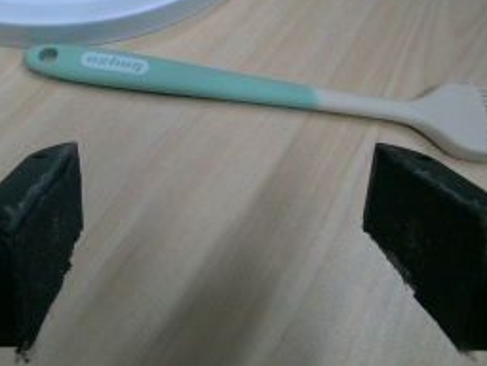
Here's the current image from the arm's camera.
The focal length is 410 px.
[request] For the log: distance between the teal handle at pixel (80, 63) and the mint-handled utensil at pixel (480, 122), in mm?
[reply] 152 mm
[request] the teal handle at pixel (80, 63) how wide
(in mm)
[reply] 12 mm
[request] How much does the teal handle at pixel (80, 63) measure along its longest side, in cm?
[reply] 10.8 cm
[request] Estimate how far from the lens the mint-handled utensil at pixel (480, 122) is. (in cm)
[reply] 15.7 cm
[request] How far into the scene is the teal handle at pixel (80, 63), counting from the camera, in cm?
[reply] 14.9 cm
